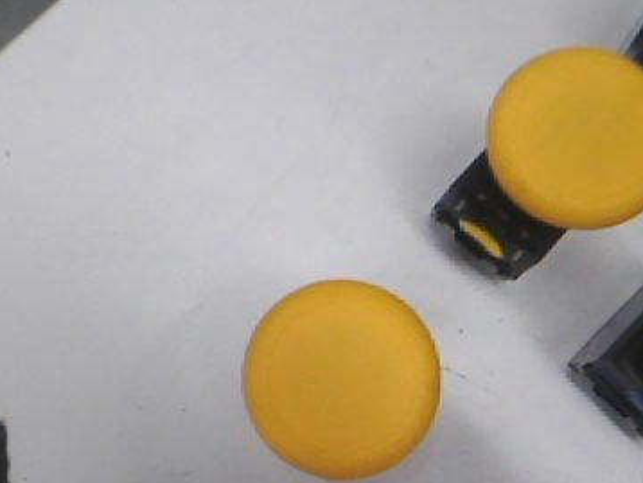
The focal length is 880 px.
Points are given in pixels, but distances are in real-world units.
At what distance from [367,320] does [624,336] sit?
8.1 cm

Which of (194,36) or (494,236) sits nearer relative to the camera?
(494,236)

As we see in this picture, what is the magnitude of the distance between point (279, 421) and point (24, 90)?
0.140 m

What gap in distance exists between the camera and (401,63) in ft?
0.842

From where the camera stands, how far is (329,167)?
9.85 inches

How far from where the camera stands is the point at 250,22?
258 millimetres

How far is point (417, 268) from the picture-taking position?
24.5 cm

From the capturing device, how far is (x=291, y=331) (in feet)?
0.550

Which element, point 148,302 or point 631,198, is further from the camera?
point 148,302

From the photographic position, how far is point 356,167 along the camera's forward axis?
250 mm

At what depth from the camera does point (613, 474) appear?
235mm

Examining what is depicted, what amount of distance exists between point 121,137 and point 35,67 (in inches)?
1.27

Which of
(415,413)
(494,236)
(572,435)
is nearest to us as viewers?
(415,413)

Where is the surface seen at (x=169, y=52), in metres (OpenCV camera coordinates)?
(-0.044, -0.054, 0.256)

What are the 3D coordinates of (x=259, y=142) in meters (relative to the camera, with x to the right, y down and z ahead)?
(-0.018, -0.028, 0.251)

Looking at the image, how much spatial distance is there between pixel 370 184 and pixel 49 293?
0.308 ft

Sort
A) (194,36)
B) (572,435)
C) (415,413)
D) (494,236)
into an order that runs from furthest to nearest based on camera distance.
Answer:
1. (194,36)
2. (572,435)
3. (494,236)
4. (415,413)

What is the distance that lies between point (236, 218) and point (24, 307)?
63 mm

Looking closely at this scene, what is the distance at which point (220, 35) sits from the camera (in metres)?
0.258

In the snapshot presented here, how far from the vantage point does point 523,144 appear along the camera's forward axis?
0.576 feet

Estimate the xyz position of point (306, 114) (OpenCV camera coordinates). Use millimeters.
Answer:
(-4, -36, 253)

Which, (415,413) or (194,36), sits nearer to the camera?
(415,413)

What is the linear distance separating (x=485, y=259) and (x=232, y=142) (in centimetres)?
7.8
